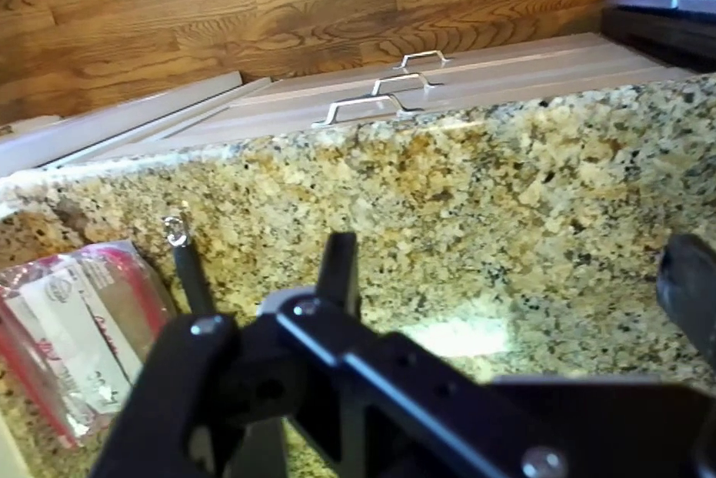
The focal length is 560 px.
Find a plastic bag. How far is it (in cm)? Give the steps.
Position in the image: (69, 332)
Opposite edges: (11, 369), (150, 266)
Apparent size = √((150 - 11)² + (369 - 266)²) = 173 px
Actual size ≈ 16.4 cm
Depth = focal length · actual size / apparent size = 560 · 16.4 / 173 = 53.1 cm
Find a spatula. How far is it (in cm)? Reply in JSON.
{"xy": [192, 278], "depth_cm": 58.6}
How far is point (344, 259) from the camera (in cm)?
14.0
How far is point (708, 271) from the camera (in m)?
0.137
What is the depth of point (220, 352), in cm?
10.1
